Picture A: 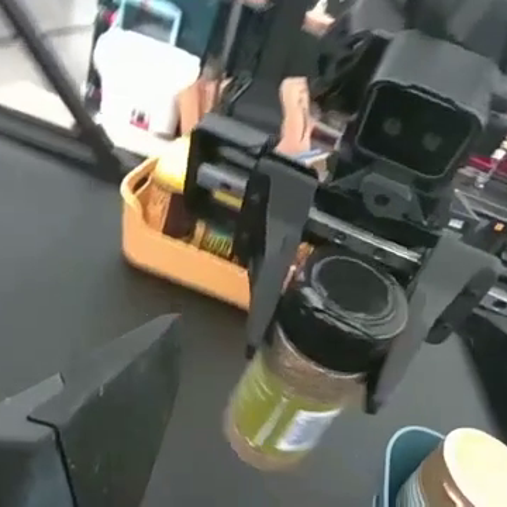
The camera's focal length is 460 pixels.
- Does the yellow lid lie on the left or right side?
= right
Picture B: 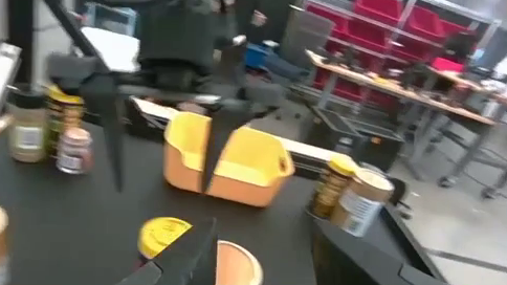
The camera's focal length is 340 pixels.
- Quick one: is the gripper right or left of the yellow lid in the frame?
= right
